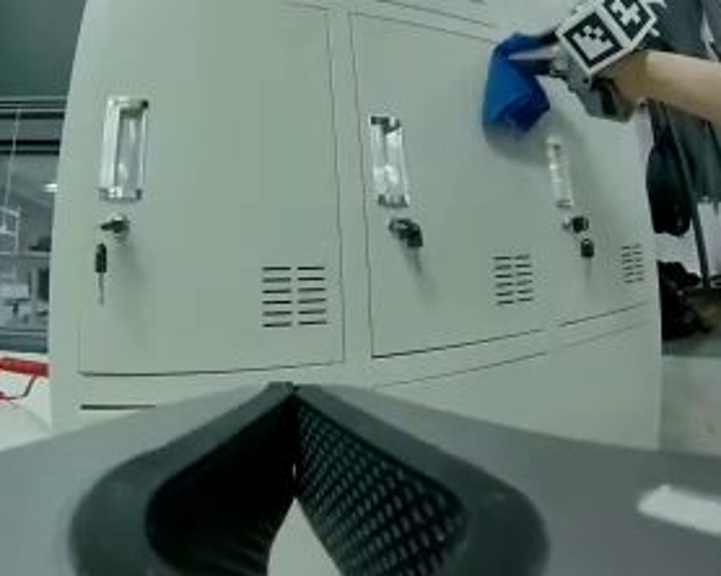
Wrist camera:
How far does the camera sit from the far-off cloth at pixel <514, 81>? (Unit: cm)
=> 47.2 centimetres.
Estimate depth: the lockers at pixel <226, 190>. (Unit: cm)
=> 35.7 centimetres.
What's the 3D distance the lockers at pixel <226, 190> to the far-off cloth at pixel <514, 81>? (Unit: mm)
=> 403 millimetres.
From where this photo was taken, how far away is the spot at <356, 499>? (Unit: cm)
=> 9.0 centimetres.
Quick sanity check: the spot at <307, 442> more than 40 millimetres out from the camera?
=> Yep.
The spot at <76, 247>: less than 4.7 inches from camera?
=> Nope.
